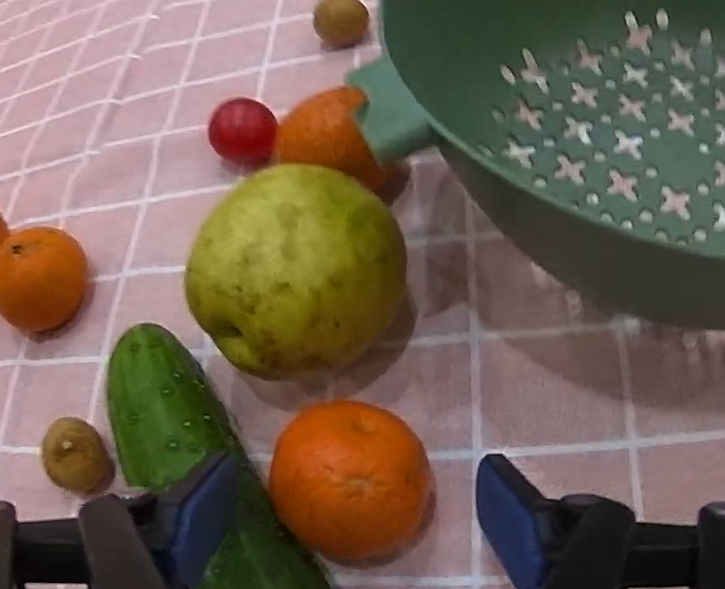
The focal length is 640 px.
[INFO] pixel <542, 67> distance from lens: 10.0 inches.
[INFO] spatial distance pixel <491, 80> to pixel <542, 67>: 1.2 inches.
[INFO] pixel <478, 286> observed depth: 8.5 inches.
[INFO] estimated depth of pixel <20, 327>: 9.6 inches.
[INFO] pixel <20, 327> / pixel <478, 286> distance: 7.3 inches.
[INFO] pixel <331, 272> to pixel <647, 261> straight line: 3.2 inches.
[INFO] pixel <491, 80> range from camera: 9.5 inches.
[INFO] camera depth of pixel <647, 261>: 5.0 inches.
